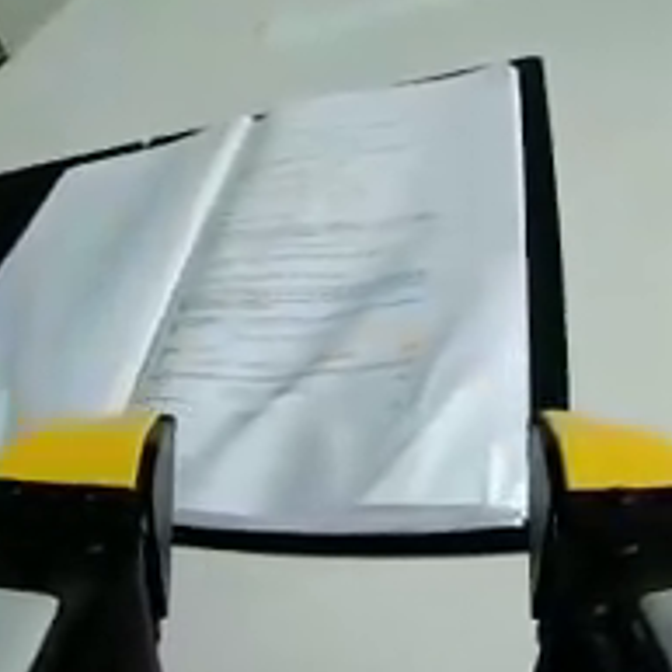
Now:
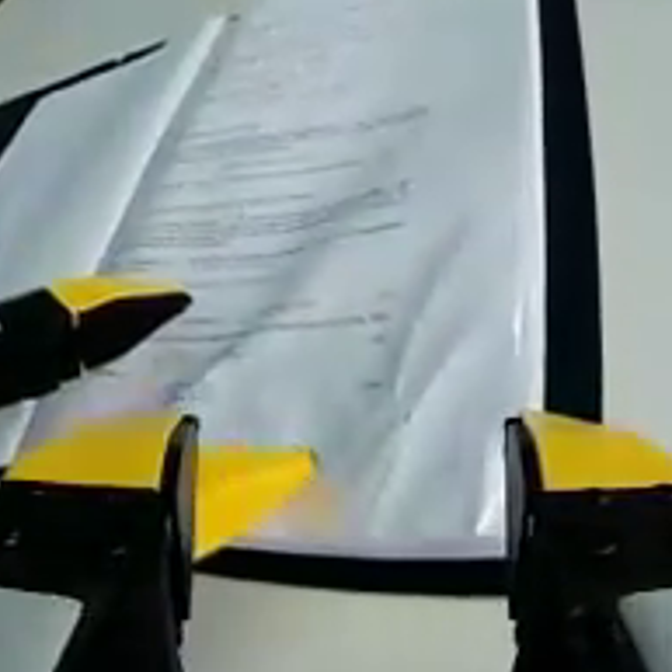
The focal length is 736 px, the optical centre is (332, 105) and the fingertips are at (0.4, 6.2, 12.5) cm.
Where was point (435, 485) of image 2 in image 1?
[454, 471]
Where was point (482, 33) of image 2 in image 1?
[481, 155]
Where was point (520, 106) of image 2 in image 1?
[510, 211]
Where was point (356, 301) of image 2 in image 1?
[386, 352]
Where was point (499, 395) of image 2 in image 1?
[495, 412]
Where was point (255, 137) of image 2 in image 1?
[291, 226]
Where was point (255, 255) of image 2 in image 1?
[300, 318]
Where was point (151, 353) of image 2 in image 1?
[217, 388]
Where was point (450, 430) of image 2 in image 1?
[465, 434]
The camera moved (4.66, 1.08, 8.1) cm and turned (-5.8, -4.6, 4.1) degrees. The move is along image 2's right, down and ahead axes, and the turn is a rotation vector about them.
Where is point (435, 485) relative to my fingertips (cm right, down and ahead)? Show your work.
Match in image 1: (454, 471)
Lens distortion: too large to triangulate
Estimated depth ≈ 15.9 cm
Right of the camera ≈ 2.5 cm
Down from the camera ≈ 9.1 cm
From the fingertips = (right, down, depth) − fingertips = (2.5, 9.1, 15.9) − (0.4, 6.2, 12.5) = (2.1, 2.9, 3.4) cm
Between the fingers? no
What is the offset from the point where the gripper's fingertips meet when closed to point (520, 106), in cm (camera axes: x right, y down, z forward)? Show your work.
Match in image 1: (510, 211)
Lens distortion: small
Without the rotation = (510, 211) rotated by (5.8, 4.6, -4.1) degrees = (577, 122)
Disparity in x = 577 − 520 = 57 px
Pixels from centre = 577 − 332 = 245 px
Depth = (focal length × move right − pixels from centre × move ahead) ÷ disparity = (736 × 4.66 − 245 × 8.1) ÷ 57 = (3429.76 − 1984.5) ÷ 57 = 1445.26 ÷ 57 = 25.4 cm
Right of the camera = (x − centre x) × depth ÷ focal length = (520 − 332) × 25.4 ÷ 736 = 6.5 cm
Down from the camera = (y − centre y) × depth ÷ focal length = (106 − 105) × 25.4 ÷ 736 = 0.0 cm
From the fingertips = (right, down, depth) − fingertips = (6.5, 0.0, 25.4) − (0.4, 6.2, 12.5) = (6.1, -6.2, 12.9) cm
Between the fingers? no
